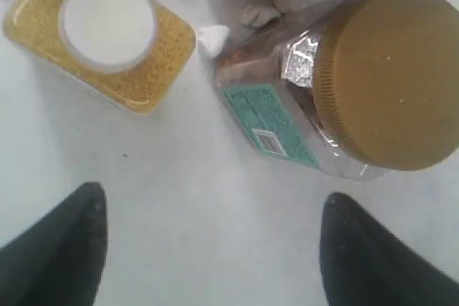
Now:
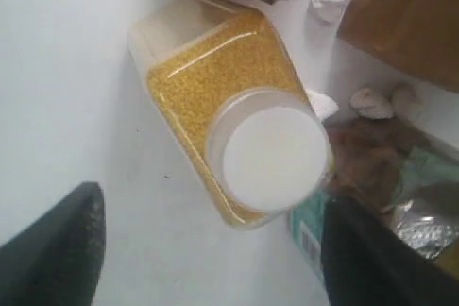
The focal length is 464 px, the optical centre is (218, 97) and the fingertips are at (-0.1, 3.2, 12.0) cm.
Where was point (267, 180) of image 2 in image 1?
[110, 39]
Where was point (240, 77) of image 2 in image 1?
out of view
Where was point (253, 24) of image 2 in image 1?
out of view
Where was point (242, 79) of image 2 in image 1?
out of view
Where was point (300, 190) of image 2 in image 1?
[141, 36]
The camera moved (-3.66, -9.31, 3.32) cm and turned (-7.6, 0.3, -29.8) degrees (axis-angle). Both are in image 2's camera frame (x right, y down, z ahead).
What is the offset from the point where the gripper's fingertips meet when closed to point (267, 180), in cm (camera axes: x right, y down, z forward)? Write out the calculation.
In image 1: (110, 39)
Lens distortion: small
Without the rotation = (110, 39) rotated by (7.6, -0.3, 29.8) degrees = (165, -71)
Disparity in y = -71 - 180 = -251 px
Pixels from centre = -71 - 97 = -168 px
Depth = (focal length · move down - pixels from centre · move ahead) / disparity = (464 · (-9.31) - (-168) · 3.32) / (-251) = (-4319.84 - (-557.76)) / (-251) = -3762.08 / (-251) = 15.0 cm
Right of the camera = (x - centre x) · depth / focal length = (267 - 218) · 15.0 / 464 = 1.6 cm
Down from the camera = (y - centre y) · depth / focal length = (180 - 97) · 15.0 / 464 = 2.7 cm
From the fingertips = (right, down, depth) - fingertips = (1.6, 2.7, 15.0) - (-0.1, 3.2, 12.0) = (1.7, -0.5, 3.0) cm
Would closing now pinch that exact spot? no
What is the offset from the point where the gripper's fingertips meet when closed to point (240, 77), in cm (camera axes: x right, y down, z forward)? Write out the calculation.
In image 1: out of view, so can't triangulate
Depth ≈ 16.9 cm
Right of the camera = (x - centre x) · depth / focal length = (240 - 218) · 16.9 / 464 = 0.8 cm
Down from the camera = (y - centre y) · depth / focal length = (77 - 97) · 16.9 / 464 = -0.7 cm
From the fingertips = (right, down, depth) - fingertips = (0.8, -0.7, 16.9) - (-0.1, 3.2, 12.0) = (0.9, -3.9, 4.9) cm
Would closing now pinch that exact spot? no
